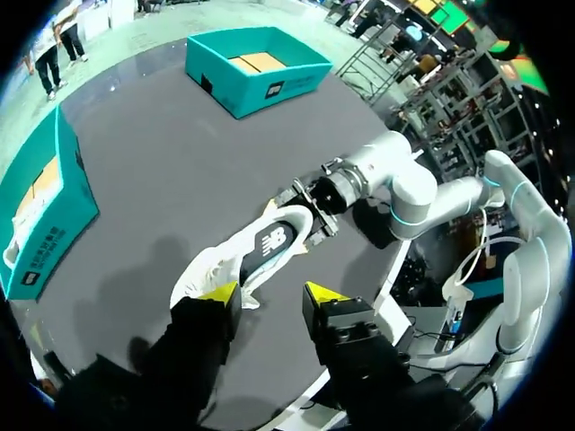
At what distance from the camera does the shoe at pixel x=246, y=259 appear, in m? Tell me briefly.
From where the picture was taken, the shoe at pixel x=246, y=259 is about 0.32 m away.
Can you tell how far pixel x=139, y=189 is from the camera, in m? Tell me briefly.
Pixel x=139, y=189 appears at a camera distance of 0.31 m.
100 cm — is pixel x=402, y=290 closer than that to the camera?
Nope
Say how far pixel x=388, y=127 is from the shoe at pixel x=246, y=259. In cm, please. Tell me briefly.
Straight-line distance, pixel x=388, y=127 to the shoe at pixel x=246, y=259: 280 cm.
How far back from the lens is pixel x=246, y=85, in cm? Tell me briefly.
Relative to the camera, pixel x=246, y=85 sits at a depth of 34 cm.
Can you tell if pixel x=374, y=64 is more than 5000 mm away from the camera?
Nope
